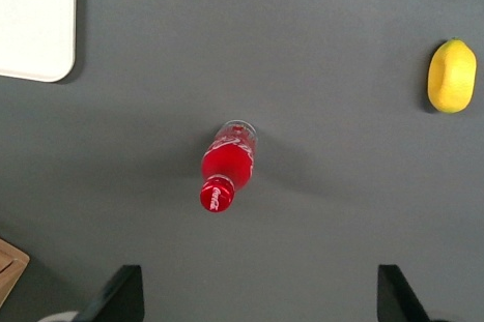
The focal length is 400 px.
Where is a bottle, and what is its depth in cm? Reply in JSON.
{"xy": [228, 161], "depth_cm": 38.0}
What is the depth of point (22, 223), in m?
0.549
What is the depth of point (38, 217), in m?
0.547
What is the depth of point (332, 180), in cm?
53.4
